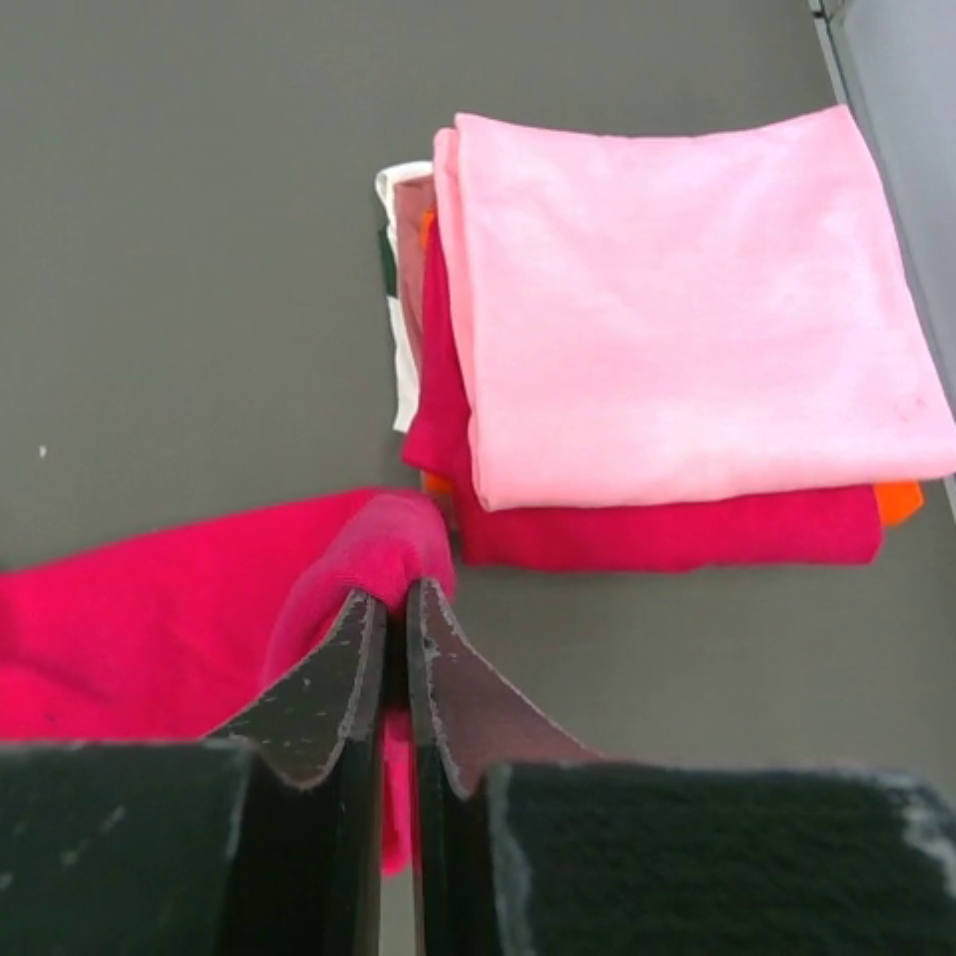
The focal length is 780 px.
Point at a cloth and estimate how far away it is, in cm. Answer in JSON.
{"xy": [686, 323], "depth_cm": 34.5}
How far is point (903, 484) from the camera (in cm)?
36.9
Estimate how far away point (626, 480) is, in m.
0.323
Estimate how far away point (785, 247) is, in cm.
36.0
